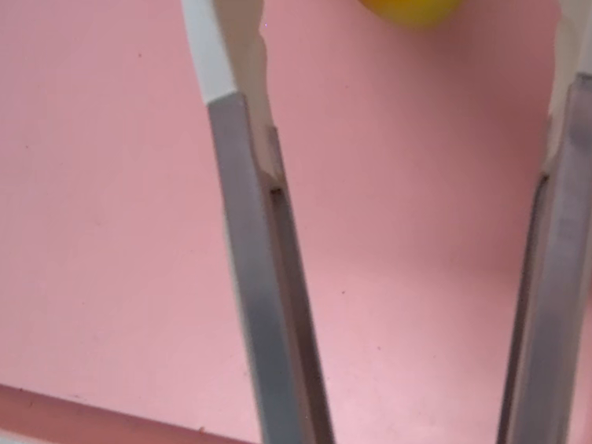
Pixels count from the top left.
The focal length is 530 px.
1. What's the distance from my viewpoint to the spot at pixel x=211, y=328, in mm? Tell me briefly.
The depth of the spot at pixel x=211, y=328 is 176 millimetres.
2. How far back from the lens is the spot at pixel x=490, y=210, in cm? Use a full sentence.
The spot at pixel x=490, y=210 appears at a camera distance of 13.6 centimetres.
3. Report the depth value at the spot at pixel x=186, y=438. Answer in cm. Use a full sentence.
The z-distance from the camera to the spot at pixel x=186, y=438 is 18.5 centimetres.
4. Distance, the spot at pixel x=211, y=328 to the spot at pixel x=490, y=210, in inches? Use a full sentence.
The Euclidean distance from the spot at pixel x=211, y=328 to the spot at pixel x=490, y=210 measures 3.7 inches.
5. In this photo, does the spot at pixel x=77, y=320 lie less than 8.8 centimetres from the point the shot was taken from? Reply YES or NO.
NO
